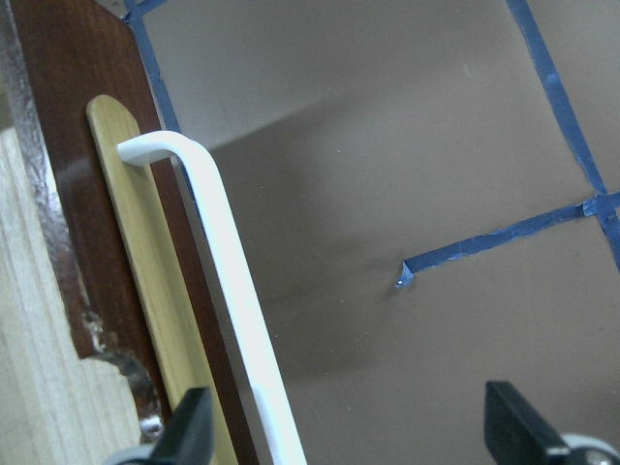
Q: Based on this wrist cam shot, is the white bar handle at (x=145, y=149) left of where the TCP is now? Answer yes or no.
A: Yes.
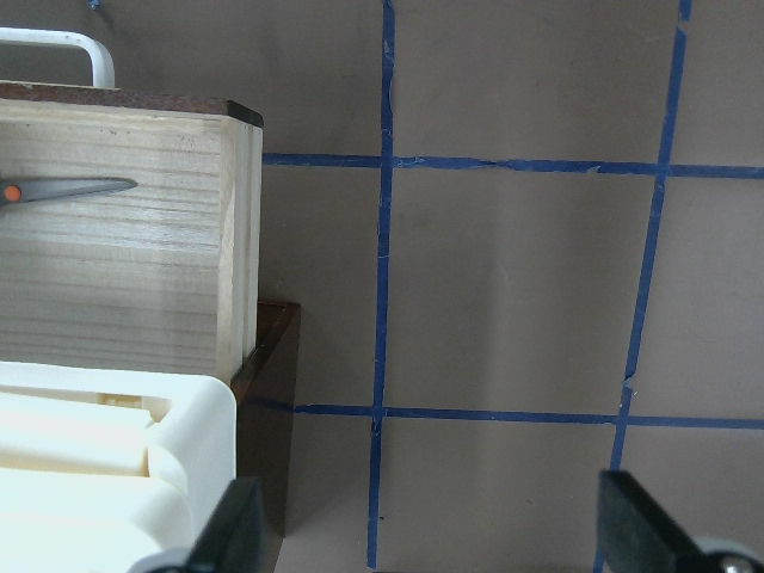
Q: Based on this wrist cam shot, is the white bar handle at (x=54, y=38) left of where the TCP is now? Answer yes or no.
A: Yes.
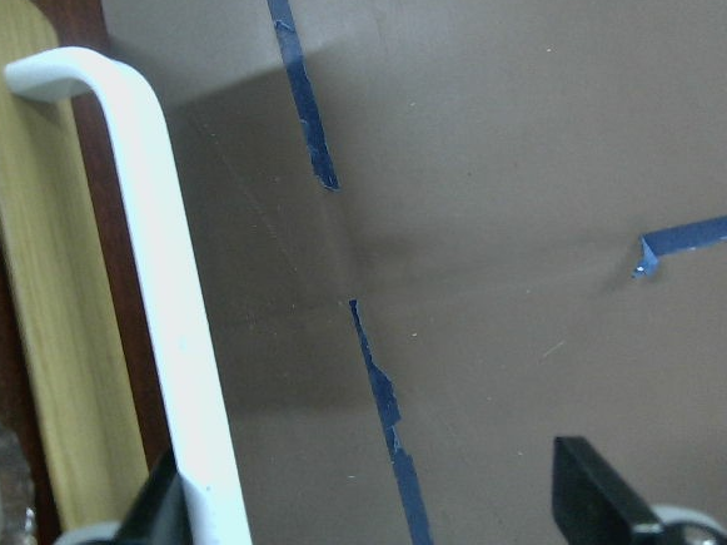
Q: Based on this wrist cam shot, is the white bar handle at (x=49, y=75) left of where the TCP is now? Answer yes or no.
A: Yes.
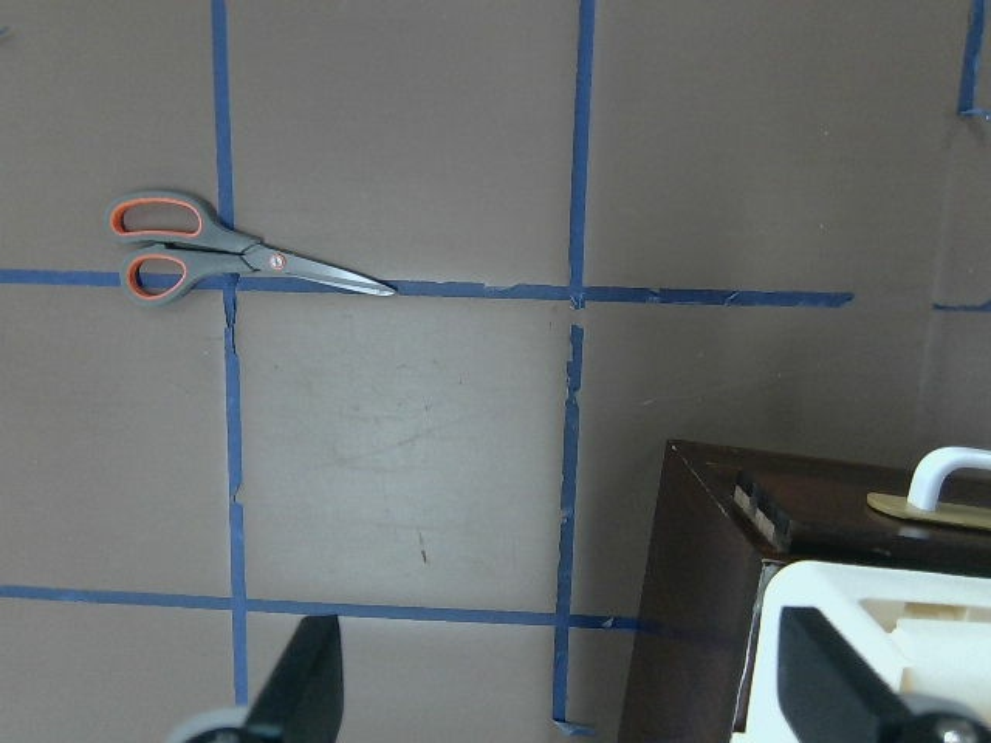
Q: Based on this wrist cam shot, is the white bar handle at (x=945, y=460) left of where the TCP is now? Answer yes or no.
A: No.
